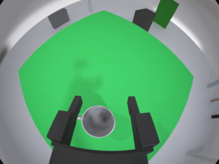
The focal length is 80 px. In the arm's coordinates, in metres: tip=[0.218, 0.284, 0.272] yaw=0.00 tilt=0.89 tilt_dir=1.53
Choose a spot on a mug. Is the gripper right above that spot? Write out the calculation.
Mug: pixel (98, 121)
Going straight down, the gripper lands at: (105, 106)
Offset right in the image ≈ -0.029 m
Offset up in the image ≈ -0.064 m
Image right, in the arm's axes = (cos(yaw), sin(yaw)) = (cos(0.00), sin(0.00)) = (1.000, 0.000)
Image up, in the arm's axes = (-sin(yaw), cos(yaw)) = (0.000, 1.000)
Move = offset right × image right + offset up × image up = -0.029 × (1.000, 0.000) + (-0.064) × (0.000, 1.000) = (-0.029, -0.064) m
New position = tip + move = (0.218, 0.284) + (-0.029, -0.064) = (0.189, 0.220) m
Distance to move = √((-0.029)² + (-0.064)²) = 0.070 m
Lined up (within 0.02 m)? 0.070 ≥ 0.02, so no
